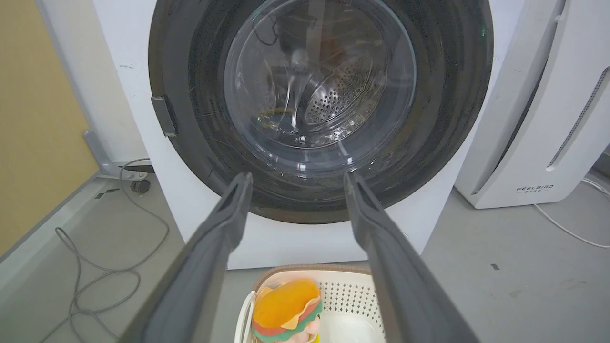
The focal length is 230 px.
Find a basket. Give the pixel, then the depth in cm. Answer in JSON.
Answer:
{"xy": [333, 270], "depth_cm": 49.0}

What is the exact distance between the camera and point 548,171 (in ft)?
2.36

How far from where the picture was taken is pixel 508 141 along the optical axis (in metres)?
0.69

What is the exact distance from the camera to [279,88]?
1.324 feet

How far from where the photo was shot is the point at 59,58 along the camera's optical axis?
77.5cm

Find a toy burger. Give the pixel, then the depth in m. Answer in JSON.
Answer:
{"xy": [286, 305], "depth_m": 0.425}

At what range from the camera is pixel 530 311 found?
53.6 cm

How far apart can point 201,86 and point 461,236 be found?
2.784ft

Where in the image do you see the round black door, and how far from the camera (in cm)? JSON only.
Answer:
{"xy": [319, 90], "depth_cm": 41.3}

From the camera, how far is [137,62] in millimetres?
335

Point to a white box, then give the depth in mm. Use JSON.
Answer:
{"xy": [538, 119], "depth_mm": 605}

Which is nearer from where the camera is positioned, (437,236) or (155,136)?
(155,136)

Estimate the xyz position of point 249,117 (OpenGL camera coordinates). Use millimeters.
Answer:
(-94, 85, -417)

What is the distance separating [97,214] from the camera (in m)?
0.86

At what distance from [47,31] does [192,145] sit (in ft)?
2.77

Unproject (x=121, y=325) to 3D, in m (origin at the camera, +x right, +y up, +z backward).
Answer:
(-0.431, -0.385, -0.532)

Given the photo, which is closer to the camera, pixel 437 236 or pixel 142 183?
pixel 437 236

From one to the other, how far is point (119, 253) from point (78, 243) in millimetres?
179

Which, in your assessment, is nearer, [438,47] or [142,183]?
[438,47]

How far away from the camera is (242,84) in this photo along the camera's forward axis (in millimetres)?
383

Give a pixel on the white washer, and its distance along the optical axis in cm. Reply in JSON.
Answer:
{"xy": [141, 95], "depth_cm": 36.0}

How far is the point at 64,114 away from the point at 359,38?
103.6 centimetres
